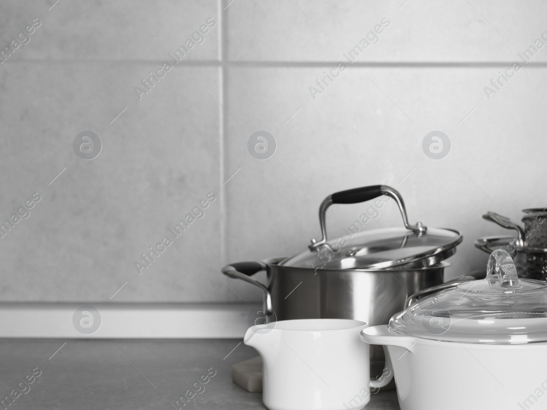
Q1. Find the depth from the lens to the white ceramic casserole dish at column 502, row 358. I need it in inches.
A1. Approx. 31.4 inches.

